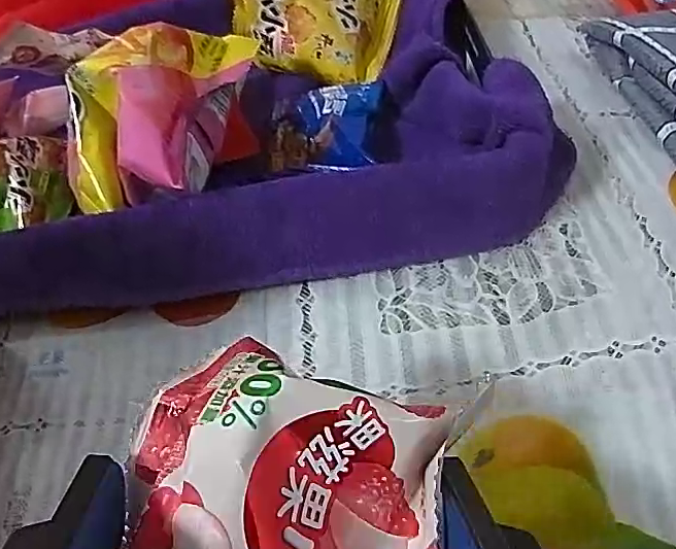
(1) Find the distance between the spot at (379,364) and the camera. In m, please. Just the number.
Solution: 0.194
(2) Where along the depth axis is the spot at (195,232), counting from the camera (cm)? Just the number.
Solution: 20.6
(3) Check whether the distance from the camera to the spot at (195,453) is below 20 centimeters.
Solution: Yes
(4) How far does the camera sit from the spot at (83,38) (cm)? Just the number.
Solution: 29.1
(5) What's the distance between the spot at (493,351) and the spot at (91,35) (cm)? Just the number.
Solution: 25.5
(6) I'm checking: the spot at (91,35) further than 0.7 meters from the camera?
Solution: No
